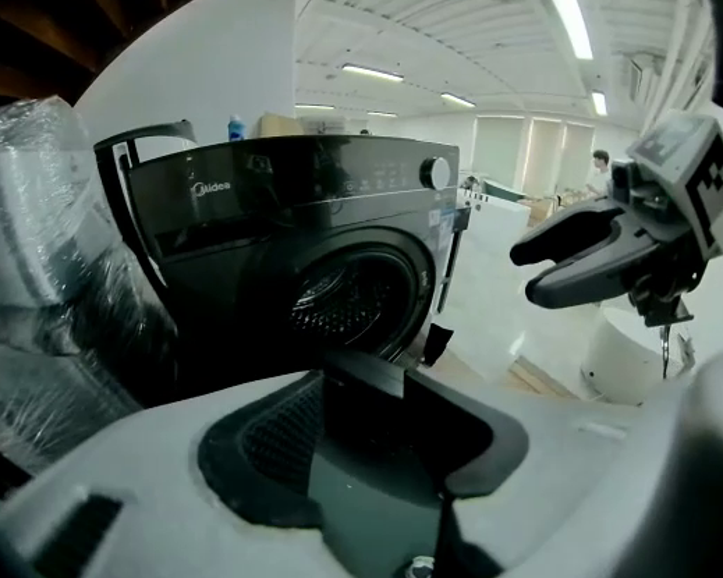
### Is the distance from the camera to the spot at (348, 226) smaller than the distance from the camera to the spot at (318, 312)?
Yes.

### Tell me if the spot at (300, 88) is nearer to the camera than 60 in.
No.

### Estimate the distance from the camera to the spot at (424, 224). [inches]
16.5 in.

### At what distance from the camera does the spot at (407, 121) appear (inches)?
The depth is 212.8 in.

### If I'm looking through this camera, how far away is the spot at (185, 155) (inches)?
Maybe 7.0 in.

